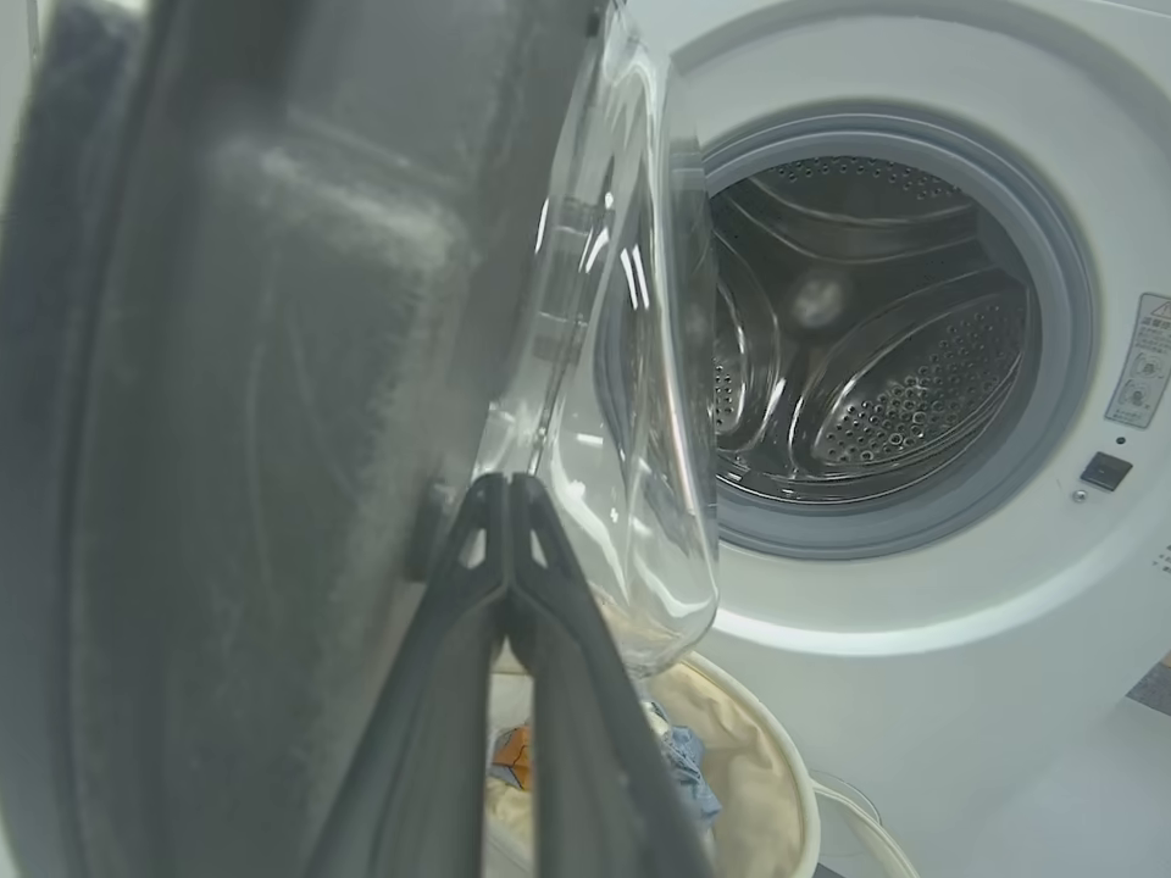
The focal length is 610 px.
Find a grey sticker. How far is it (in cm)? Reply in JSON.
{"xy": [1161, 312], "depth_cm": 33.3}
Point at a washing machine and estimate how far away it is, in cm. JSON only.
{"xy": [1004, 168], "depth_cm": 34.4}
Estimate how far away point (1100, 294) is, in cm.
34.5
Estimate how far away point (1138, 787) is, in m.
0.783
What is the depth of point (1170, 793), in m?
0.784
